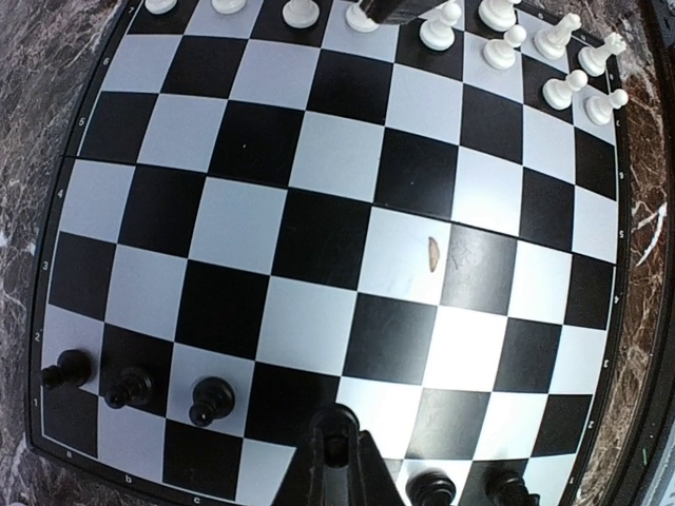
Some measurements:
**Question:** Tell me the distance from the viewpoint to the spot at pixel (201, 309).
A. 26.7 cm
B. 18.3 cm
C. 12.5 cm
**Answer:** C. 12.5 cm

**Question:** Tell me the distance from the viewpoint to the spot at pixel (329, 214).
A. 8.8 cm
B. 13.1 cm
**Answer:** B. 13.1 cm

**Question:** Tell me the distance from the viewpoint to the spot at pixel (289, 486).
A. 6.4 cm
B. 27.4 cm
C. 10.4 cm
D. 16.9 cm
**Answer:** A. 6.4 cm

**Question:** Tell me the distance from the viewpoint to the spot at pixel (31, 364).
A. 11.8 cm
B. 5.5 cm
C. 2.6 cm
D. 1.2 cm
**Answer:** A. 11.8 cm

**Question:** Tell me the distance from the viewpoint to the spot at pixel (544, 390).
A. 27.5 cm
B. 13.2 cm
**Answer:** B. 13.2 cm

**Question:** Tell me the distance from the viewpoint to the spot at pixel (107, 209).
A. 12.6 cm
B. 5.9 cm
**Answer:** A. 12.6 cm

